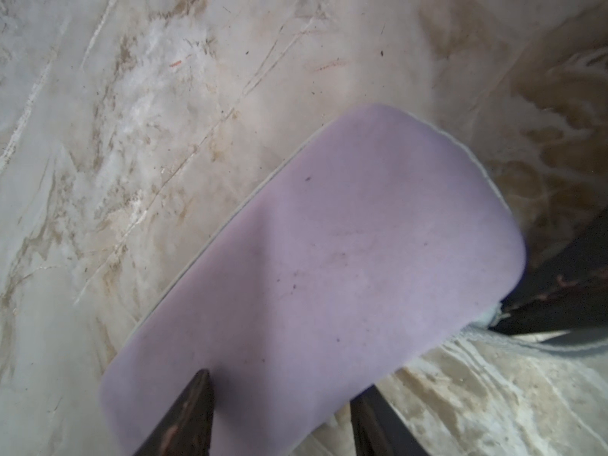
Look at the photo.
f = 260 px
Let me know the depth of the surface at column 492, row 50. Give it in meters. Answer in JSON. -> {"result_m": 0.119}
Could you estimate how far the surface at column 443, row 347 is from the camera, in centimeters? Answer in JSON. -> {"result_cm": 11.2}
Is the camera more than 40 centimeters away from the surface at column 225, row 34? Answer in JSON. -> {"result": false}
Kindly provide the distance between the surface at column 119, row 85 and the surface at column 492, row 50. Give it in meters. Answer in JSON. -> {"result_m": 0.210}
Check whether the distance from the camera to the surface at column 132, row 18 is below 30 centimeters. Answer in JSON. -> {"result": true}
